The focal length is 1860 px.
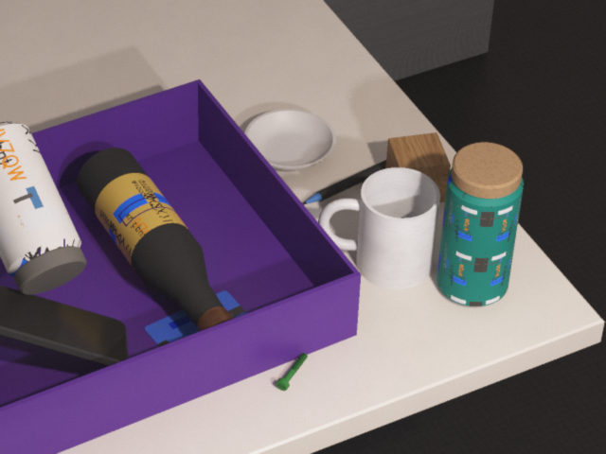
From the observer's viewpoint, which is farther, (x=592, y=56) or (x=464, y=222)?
(x=592, y=56)

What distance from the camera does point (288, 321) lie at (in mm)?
1576

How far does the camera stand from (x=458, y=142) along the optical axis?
3065 millimetres

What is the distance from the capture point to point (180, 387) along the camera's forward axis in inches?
61.34

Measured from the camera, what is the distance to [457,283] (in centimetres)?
164.7

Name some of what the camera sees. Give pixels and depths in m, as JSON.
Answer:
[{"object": "jar", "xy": [479, 224], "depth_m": 1.592}, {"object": "bottle", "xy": [150, 234], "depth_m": 1.637}]

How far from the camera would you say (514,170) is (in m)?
1.582

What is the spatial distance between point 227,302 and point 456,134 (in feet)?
4.832

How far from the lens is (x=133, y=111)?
1751mm

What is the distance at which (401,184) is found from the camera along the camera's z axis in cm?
168.4

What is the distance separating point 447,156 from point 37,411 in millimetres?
531

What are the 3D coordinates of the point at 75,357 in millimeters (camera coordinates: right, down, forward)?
(-196, 113, 1605)

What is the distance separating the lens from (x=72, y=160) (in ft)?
5.743

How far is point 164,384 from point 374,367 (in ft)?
0.620

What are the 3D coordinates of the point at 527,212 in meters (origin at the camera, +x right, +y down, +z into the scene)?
(0.355, -0.023, 2.945)

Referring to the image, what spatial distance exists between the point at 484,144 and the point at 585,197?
1.400 meters

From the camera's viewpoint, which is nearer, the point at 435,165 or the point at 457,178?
the point at 457,178

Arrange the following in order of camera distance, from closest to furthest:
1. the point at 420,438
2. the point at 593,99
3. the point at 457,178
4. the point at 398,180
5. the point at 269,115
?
the point at 457,178 → the point at 398,180 → the point at 269,115 → the point at 420,438 → the point at 593,99
